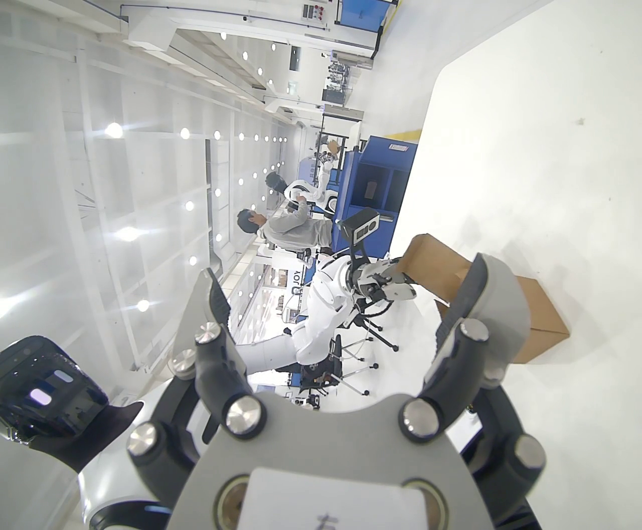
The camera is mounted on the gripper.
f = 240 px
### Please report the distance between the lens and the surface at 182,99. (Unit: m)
4.630 m from the camera.

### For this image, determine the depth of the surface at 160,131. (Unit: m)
Its depth is about 4.277 m.

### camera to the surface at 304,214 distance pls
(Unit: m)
Somewhere near 1.909 m.

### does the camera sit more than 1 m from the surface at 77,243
Yes

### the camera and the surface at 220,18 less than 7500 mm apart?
Yes

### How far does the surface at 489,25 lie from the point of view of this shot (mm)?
It's 1591 mm away.

